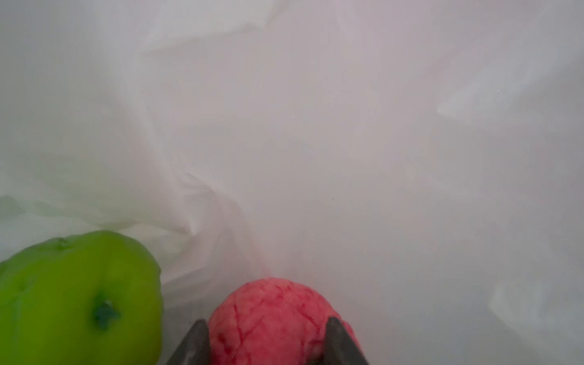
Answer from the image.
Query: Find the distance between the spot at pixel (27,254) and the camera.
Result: around 88 millimetres
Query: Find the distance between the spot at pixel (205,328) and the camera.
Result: around 87 millimetres
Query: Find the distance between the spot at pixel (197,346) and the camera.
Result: around 77 millimetres
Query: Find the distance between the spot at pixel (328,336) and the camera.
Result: around 88 millimetres
